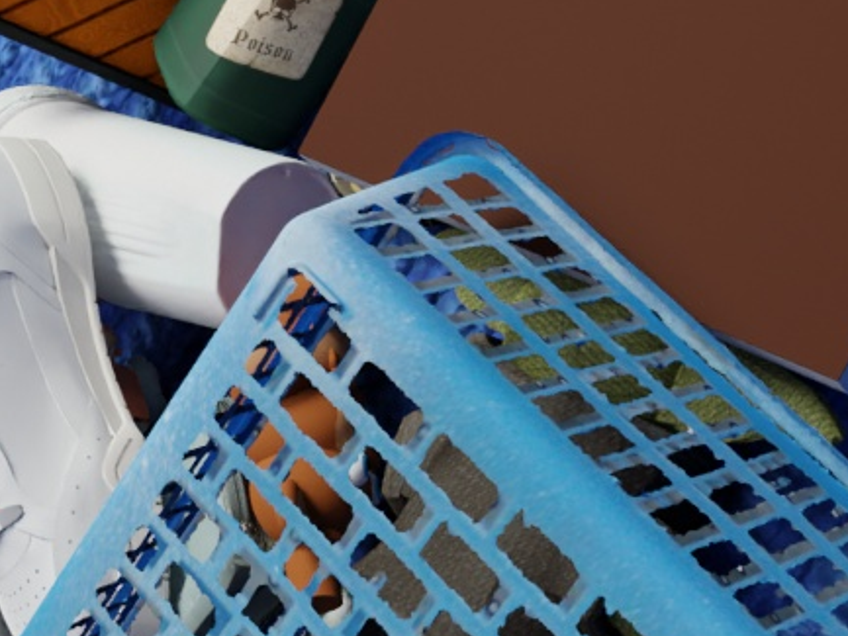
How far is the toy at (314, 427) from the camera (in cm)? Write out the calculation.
Edges: (300, 273), (300, 590)
Real size ~ 11.7 cm
Size in pixels = 590 - 273 = 317 px
Focal length ~ 1800 px
Depth = focal length * real size / size in pixels = 1800 * 11.7 / 317 = 66.4 cm
